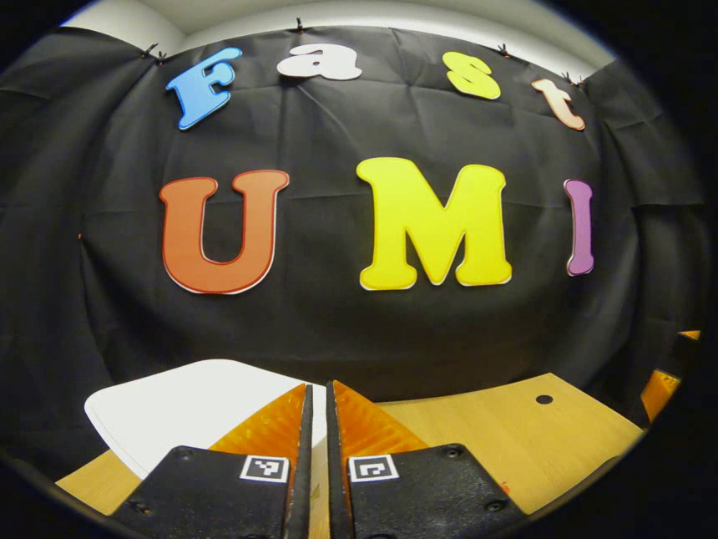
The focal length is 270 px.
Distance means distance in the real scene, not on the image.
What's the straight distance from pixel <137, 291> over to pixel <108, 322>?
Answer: ~0.146 m
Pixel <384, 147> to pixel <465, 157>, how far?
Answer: ~0.218 m
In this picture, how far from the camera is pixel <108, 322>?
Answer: ~0.460 m
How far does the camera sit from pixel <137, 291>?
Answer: ~0.499 m
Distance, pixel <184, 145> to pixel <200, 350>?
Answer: ~0.611 m
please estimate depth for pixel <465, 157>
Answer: ~0.605 m
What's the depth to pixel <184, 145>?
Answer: ~0.529 m
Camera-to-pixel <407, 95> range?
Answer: ~0.598 m
